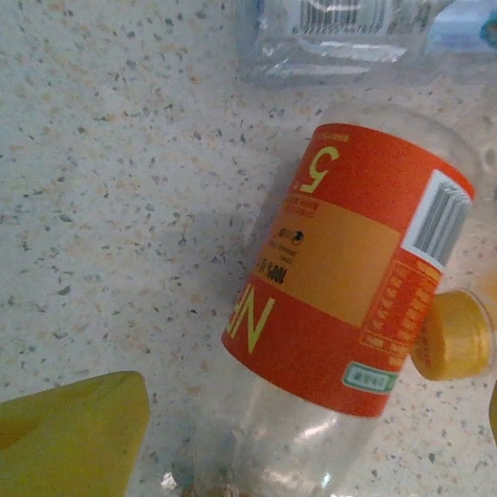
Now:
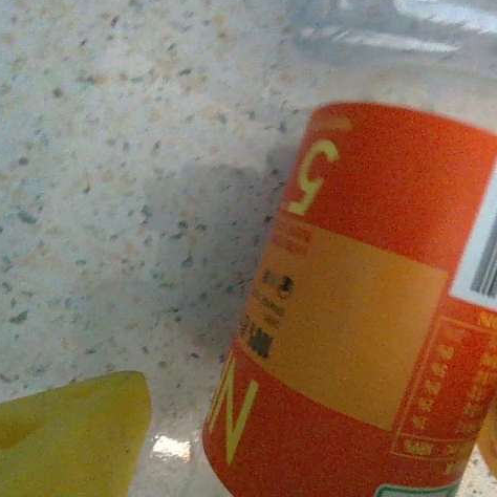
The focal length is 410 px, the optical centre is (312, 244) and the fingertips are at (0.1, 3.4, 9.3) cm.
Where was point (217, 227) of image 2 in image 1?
[201, 214]
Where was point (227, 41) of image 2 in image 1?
[196, 82]
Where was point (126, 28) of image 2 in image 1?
[125, 81]
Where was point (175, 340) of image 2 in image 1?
[178, 300]
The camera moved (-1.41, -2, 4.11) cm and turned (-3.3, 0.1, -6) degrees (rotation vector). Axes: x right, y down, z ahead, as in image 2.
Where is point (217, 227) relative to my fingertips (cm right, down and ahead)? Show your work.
Match in image 1: (201, 214)
Lens distortion: small
Corrected for the turn = (201, 214) rotated by (3.3, -0.1, 6) degrees = (204, 179)
Disparity in y = 179 - 227 = -48 px
Pixels from centre = 179 - 244 = -65 px
Depth = (focal length × move down - pixels from centre × move ahead) / disparity = (410 × (-2) - (-65) × 4.11) / (-48) = (-820 - (-267.15)) / (-48) = -552.85 / (-48) = 11.5 cm
Right of the camera = (x - centre x) × depth / focal length = (217 - 312) × 11.5 / 410 = -2.7 cm
Down from the camera = (y - centre y) × depth / focal length = (227 - 244) × 11.5 / 410 = -0.5 cm
Offset = (right, down, depth) - fingertips = (-2.7, -0.5, 11.5) - (0.1, 3.4, 9.3) = (-2.8, -3.9, 2.2) cm
Between the fingers? no
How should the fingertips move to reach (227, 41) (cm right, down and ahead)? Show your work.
Match in image 1: (196, 82)
Lens distortion: small
Corrected for the turn = (196, 82) rotated by (3.3, -0.1, 6) degrees = (212, 42)
Disparity in x = 212 - 227 = -15 px
Pixels from centre = 212 - 312 = -100 px
Depth = (focal length × move right - pixels from centre × move ahead) / disparity = (410 × (-1.41) - (-100) × 4.11) / (-15) = (-578.1 - (-411)) / (-15) = -167.1 / (-15) = 11.1 cm
Right of the camera = (x - centre x) × depth / focal length = (227 - 312) × 11.1 / 410 = -2.3 cm
Down from the camera = (y - centre y) × depth / focal length = (41 - 244) × 11.1 / 410 = -5.5 cm
Offset = (right, down, depth) - fingertips = (-2.3, -5.5, 11.1) - (0.1, 3.4, 9.3) = (-2.4, -8.9, 1.8) cm
Between the fingers? no
